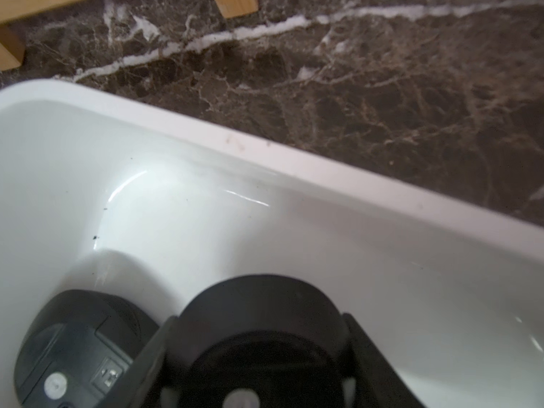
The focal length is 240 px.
Q: Move the end effector until it points at the black mouse — how far in each direction, sideways and vertical, in cm? Reply in plain English.
A: Before approaching the black mouse, the arm must first move 7.4 cm left and 1.2 cm down.
Q: How far forward must the end effector still travel before its fingertips come level with the black mouse, in cm? Reply in plain English.
A: The axial distance from the jaws to the black mouse is 0.7 cm.
